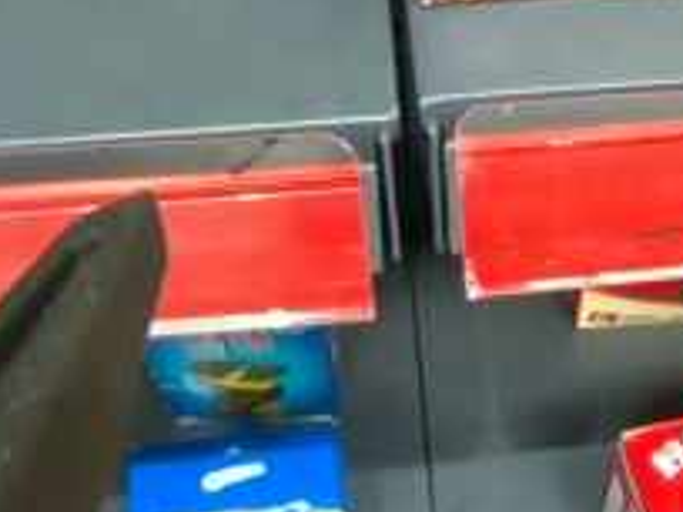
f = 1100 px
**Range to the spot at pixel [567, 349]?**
27 inches.

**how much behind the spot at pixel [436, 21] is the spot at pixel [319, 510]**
10 inches.

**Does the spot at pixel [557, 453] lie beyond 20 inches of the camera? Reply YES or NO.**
YES.

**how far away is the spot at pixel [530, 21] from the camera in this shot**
11 inches.

